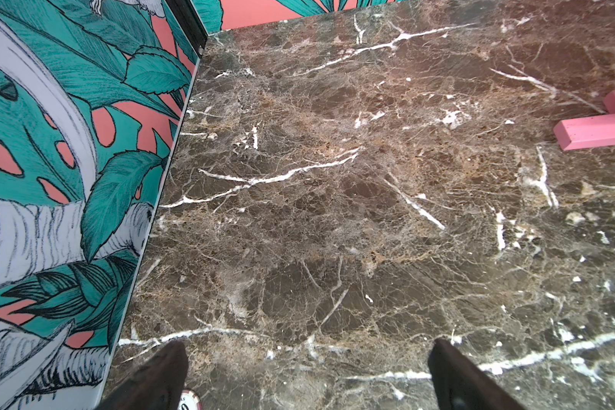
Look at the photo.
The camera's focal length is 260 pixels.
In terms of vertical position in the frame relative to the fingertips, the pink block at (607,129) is further up.
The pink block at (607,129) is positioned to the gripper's right.
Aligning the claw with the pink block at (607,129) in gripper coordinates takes 0.321m to the right and 0.034m up.
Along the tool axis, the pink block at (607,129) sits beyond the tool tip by 0.216m.
